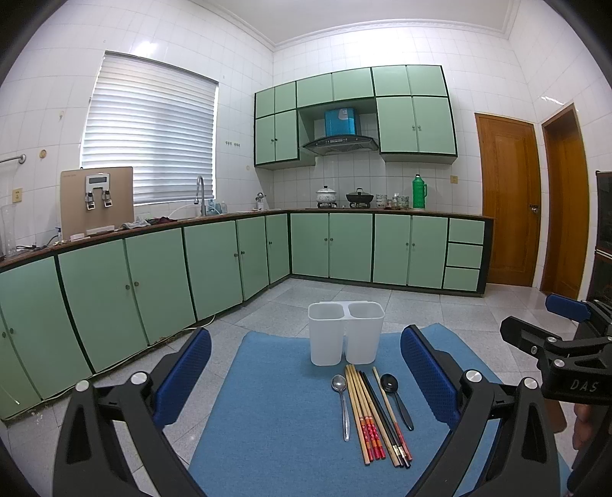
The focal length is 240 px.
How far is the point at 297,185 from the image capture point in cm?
301.7

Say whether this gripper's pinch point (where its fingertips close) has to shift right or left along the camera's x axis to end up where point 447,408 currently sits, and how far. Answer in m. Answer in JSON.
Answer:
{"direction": "right", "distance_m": 0.051}

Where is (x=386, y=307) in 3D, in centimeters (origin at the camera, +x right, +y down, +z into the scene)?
(67.6, 39.6, 185.6)

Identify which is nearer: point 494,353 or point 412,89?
point 494,353

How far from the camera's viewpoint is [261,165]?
2742 mm

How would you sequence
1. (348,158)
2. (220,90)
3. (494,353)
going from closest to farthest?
(494,353) → (220,90) → (348,158)

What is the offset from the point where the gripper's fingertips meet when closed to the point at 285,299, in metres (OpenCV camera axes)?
(-0.181, 0.325, 1.998)

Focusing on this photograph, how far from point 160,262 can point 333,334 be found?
1256mm

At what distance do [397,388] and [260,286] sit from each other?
6.249 ft

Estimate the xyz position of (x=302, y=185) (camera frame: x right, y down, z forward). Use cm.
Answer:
(-3.9, -97.4, 298.9)

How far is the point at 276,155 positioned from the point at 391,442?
9.233 ft

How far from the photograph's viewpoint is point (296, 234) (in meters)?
2.592

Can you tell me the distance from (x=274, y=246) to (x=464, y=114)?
270.2 cm

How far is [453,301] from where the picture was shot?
1.827m

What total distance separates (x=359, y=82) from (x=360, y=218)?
152.0 cm

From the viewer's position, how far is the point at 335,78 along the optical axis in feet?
6.602

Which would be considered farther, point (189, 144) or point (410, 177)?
point (410, 177)

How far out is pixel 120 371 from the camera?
3.102 feet

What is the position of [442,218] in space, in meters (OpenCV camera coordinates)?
(1.245, -0.380, 1.849)

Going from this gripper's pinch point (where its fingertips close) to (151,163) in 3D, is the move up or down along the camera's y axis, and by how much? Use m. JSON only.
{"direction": "up", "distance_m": 0.852}

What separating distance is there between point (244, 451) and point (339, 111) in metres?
2.847

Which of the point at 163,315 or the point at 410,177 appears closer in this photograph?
the point at 163,315

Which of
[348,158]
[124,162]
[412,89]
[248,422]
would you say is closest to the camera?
[248,422]

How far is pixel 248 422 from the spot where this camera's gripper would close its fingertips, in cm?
31.0

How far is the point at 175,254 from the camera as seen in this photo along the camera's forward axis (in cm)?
135.3

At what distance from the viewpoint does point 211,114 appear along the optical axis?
200.1 centimetres

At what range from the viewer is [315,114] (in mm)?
2470
